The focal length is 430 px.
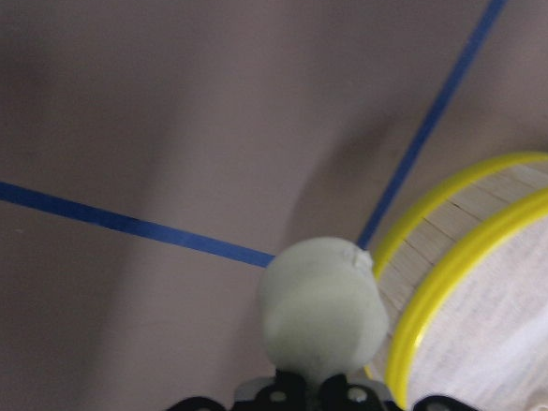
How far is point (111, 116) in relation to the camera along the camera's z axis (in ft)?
0.72

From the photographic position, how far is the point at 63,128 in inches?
8.45

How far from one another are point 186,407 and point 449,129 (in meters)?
0.23

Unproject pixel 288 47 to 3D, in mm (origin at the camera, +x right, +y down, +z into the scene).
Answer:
(7, -83, 226)

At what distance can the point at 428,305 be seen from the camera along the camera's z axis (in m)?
0.24

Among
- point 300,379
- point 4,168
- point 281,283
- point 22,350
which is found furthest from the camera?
point 22,350

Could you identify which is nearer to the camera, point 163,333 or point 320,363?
point 320,363

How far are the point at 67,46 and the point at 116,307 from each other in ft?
0.49

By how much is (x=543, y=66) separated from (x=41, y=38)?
0.28 metres

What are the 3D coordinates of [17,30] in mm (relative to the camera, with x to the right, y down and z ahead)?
(-116, -79, 194)

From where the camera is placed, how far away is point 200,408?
10.6 cm

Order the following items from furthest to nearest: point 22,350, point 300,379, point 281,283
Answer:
point 22,350
point 281,283
point 300,379

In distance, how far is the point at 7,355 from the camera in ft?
0.84

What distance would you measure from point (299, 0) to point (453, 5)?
0.09 m

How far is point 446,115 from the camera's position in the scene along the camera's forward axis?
10.43 inches

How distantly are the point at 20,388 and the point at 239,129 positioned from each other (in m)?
0.21

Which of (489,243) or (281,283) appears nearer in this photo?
(281,283)

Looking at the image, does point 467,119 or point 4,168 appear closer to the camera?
point 4,168

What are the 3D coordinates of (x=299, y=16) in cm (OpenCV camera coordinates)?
(1.3, -9.7, 22.2)

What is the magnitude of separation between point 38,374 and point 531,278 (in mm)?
327

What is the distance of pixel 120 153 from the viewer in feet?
0.74

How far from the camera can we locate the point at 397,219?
0.934ft

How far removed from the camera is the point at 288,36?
0.22 m
